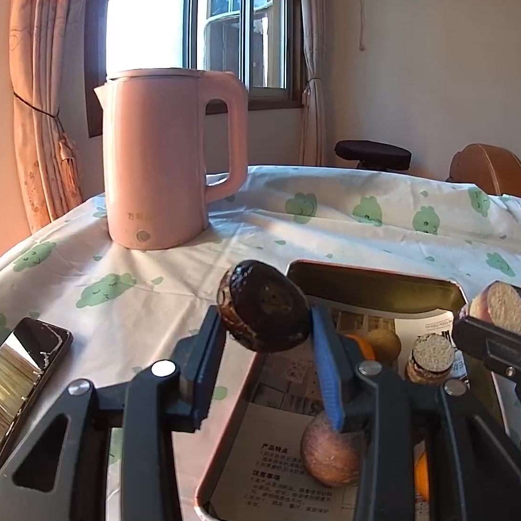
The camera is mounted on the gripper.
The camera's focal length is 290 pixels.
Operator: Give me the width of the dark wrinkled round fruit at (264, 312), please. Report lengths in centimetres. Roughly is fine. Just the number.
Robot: 4
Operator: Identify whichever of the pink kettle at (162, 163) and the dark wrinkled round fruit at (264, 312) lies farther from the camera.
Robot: pink kettle
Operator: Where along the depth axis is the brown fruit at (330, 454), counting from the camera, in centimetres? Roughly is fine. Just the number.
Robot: 10
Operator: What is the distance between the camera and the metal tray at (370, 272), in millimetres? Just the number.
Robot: 223
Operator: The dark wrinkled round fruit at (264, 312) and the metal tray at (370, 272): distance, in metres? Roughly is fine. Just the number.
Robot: 0.15
